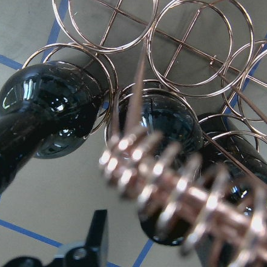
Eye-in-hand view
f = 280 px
1. Is the coiled top bar at (177, 188) positioned less than 50 millimetres from the arm's fingertips?
A. Yes B. No
B.
2. Up or down in my own frame, to aim at the basket at (110, 6)?
A. down B. up
B.
3. The basket at (110, 6): left or right of the hand?
A. left B. right
A.
